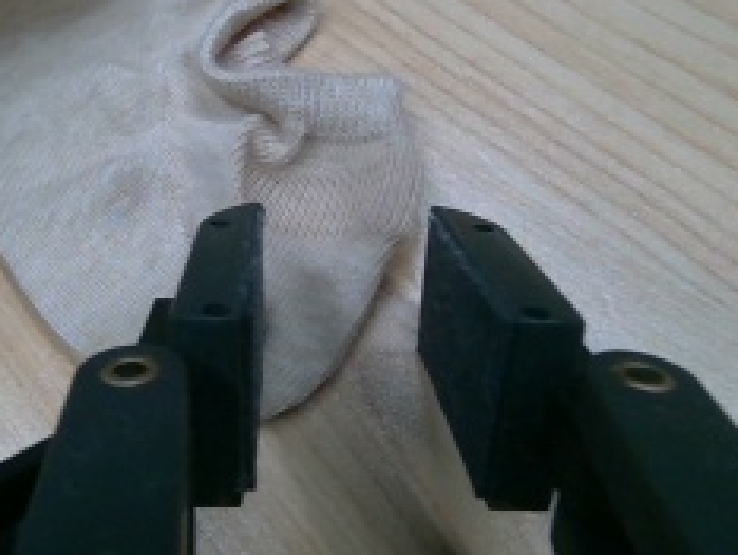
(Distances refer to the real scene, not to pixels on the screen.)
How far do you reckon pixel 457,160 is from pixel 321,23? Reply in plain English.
Pixel 457,160 and pixel 321,23 sit about 4.7cm from each other.
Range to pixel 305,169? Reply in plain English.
Pixel 305,169 sits 11.7cm from the camera.
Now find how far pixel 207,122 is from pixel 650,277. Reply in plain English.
Between pixel 650,277 and pixel 207,122, the distance is 7.8cm.
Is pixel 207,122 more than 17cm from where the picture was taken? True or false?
false
